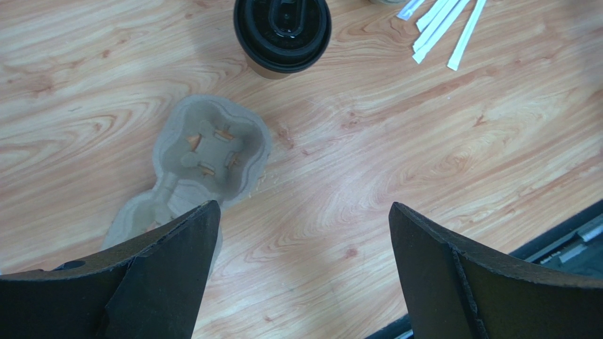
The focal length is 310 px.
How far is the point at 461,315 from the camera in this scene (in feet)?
0.266

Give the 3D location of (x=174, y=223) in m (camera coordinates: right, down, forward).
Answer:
(-0.048, 0.019, 0.113)

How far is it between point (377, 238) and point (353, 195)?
2.63 inches

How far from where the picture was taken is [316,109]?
37.9 centimetres

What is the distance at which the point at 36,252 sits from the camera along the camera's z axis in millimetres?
313

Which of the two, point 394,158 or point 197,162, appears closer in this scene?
point 197,162

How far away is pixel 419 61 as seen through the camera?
40.9cm

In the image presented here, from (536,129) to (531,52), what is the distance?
0.115 meters

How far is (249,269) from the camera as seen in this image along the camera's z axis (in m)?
0.366

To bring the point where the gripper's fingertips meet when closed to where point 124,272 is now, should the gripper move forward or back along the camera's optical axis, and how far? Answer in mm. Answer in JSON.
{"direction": "back", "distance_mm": 77}

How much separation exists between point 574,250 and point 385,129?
1.252 ft

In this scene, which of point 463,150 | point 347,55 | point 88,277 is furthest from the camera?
point 463,150

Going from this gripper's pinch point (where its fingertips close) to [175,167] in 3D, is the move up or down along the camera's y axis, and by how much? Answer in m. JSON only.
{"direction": "up", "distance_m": 0.024}

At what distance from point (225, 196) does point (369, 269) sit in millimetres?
214

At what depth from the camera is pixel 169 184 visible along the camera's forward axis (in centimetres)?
30.1

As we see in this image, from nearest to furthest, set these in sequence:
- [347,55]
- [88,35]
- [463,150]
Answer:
[88,35] → [347,55] → [463,150]

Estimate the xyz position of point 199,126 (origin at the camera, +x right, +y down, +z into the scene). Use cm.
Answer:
(-11.8, -5.1, 33.9)

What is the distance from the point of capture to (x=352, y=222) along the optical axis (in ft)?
1.298

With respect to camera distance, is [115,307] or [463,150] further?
[463,150]

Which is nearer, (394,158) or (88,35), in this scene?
(88,35)

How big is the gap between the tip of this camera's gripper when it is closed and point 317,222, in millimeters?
240

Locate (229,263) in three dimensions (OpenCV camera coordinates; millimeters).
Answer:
(-90, 107, 360)

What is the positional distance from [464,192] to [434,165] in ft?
0.208

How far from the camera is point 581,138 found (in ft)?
1.584

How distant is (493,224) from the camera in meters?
0.448

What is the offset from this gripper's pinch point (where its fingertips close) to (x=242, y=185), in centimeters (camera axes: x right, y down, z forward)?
(-6.5, -0.5, 17.0)

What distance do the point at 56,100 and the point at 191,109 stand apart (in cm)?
14.3
